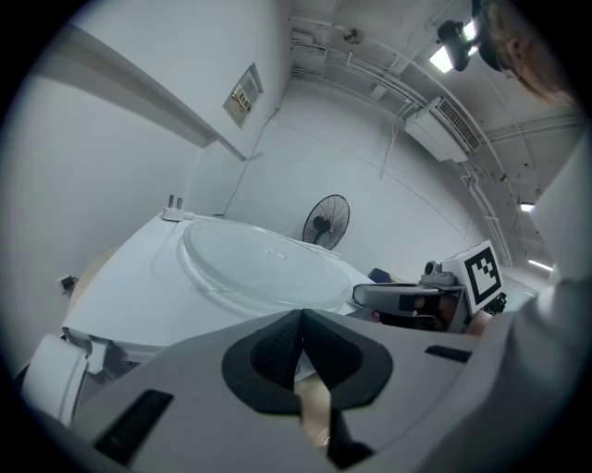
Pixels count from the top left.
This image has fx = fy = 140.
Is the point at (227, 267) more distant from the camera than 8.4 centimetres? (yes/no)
yes
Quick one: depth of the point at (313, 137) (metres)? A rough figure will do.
It's roughly 1.60 metres from the lens.
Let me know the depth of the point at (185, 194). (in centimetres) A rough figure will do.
The depth is 104 centimetres.
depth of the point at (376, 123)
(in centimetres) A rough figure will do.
Approximately 154 centimetres.
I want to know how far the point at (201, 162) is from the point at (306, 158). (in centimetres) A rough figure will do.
roughly 122 centimetres
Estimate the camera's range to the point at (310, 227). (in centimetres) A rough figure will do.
I'd estimate 167 centimetres.
